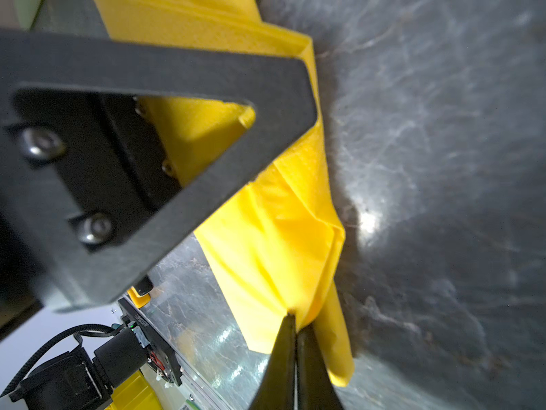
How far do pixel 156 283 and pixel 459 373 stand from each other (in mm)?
269

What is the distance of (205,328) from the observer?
0.208 m

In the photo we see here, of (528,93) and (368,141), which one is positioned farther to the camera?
(368,141)

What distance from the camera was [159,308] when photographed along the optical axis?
0.298m

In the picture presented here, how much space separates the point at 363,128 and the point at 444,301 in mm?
50

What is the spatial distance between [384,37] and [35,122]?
8.4 centimetres

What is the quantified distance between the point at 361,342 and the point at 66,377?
1.338 ft

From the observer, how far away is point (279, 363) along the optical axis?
6.9cm

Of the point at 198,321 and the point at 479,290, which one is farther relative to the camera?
the point at 198,321

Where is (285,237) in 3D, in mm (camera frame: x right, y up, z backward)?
(5, -11, -80)

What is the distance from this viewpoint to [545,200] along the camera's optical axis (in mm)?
40

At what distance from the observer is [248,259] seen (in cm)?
10.2

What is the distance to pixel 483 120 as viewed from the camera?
0.042 m

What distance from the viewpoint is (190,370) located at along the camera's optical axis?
30.7 centimetres

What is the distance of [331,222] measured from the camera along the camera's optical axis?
7.3 cm

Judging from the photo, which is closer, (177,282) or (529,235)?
(529,235)

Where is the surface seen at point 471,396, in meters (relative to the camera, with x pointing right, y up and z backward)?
(0.060, -0.054, -0.065)

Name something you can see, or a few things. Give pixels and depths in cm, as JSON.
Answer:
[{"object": "napkin", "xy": [283, 231], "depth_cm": 8.0}]
